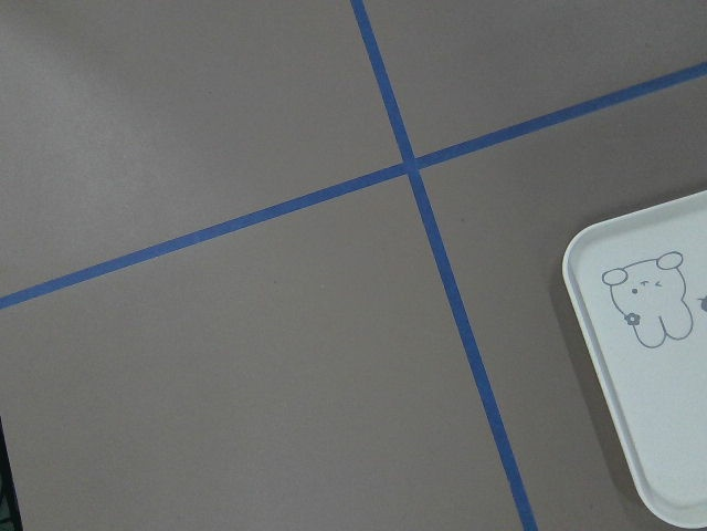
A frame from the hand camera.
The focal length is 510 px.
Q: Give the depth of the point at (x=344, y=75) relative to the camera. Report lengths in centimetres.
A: 43.0 cm.
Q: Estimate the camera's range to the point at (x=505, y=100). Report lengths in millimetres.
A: 411 mm.
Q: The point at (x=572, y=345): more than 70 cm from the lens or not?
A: No.
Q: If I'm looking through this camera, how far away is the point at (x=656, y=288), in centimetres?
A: 38.0 cm.
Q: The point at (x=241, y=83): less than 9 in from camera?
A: No.
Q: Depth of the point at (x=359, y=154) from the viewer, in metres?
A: 0.422 m.
